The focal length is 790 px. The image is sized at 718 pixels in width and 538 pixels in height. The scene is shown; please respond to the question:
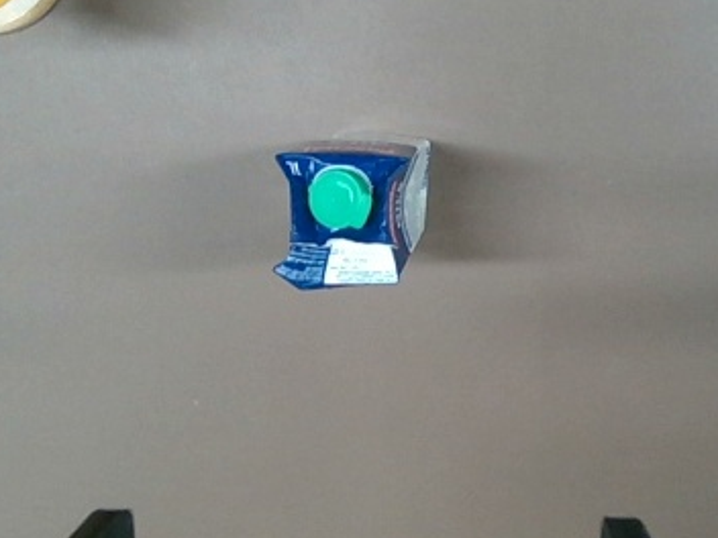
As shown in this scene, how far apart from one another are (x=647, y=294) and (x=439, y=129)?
0.673ft

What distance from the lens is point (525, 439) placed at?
633 mm

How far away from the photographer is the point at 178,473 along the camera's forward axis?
677 mm

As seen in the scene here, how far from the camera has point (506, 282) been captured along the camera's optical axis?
609 mm

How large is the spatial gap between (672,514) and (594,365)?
145 mm

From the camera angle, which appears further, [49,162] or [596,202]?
[49,162]

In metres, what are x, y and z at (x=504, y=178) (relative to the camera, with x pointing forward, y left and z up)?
(0.593, -0.111, 0.069)

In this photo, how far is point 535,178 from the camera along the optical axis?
1.937 ft

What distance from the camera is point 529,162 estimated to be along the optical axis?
0.589m

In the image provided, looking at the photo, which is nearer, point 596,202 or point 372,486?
point 596,202

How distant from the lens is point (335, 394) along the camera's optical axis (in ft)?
2.116

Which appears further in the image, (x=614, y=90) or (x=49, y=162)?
(x=49, y=162)

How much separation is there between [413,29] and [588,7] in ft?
0.422

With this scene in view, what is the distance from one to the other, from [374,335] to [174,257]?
17.0 centimetres

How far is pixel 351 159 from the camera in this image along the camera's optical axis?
42.1 cm

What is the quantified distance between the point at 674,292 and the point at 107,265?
1.466 feet

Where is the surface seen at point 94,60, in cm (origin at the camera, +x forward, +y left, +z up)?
(61.4, 20.0, 15.9)

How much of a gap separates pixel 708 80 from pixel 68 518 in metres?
0.632

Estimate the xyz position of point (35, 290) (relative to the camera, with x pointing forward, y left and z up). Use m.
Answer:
(0.658, 0.260, -0.017)

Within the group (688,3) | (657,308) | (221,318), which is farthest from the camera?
(221,318)

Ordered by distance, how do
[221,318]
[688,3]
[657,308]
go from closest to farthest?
[688,3], [657,308], [221,318]

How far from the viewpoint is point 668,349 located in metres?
0.604

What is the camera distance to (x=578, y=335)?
610mm
